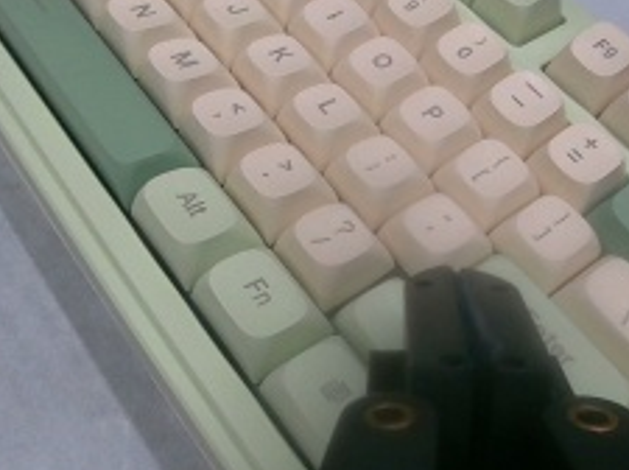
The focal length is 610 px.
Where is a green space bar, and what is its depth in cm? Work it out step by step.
Location: (118, 130)
Edge pixels: (41, 94), (104, 47)
Span in the image = √((104 − 41)² + (94 − 47)²) = 79 px
True span ≈ 1.7 cm
Depth = focal length × true span ÷ span in the image = 610 × 1.7 ÷ 79 = 13.1 cm
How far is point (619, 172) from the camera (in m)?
0.132
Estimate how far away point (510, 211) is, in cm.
12.9
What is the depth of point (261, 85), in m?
0.136
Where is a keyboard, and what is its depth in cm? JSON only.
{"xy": [300, 132], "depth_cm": 13.1}
